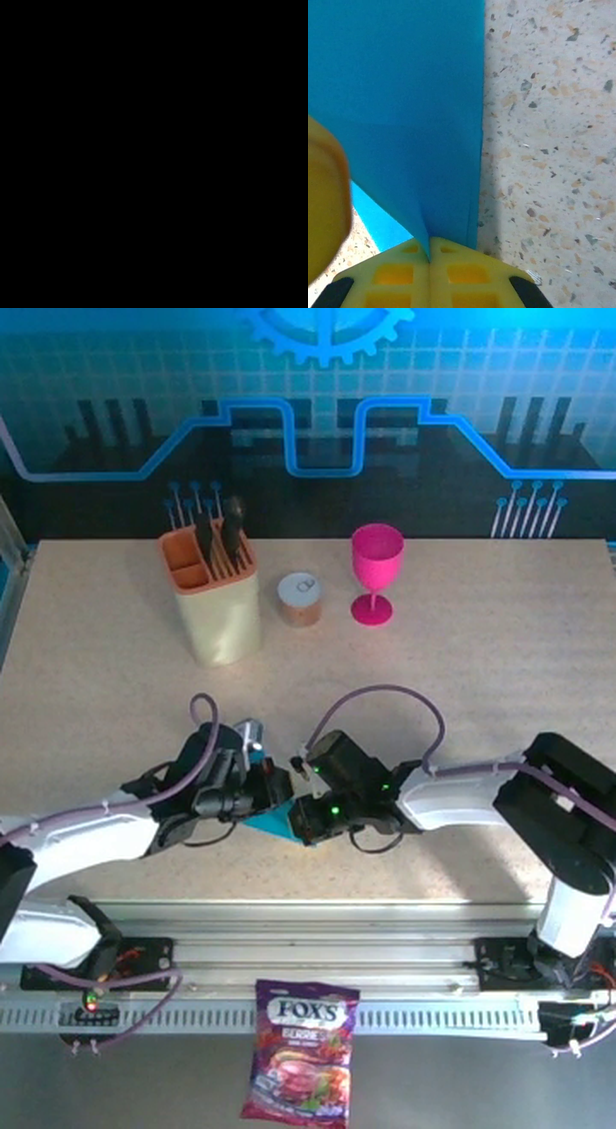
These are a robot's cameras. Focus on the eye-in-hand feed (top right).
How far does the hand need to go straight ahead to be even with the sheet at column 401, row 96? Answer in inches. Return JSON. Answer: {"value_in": 1.2}
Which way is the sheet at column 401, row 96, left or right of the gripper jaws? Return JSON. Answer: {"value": "left"}
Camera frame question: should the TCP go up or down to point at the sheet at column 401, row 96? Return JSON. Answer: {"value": "up"}
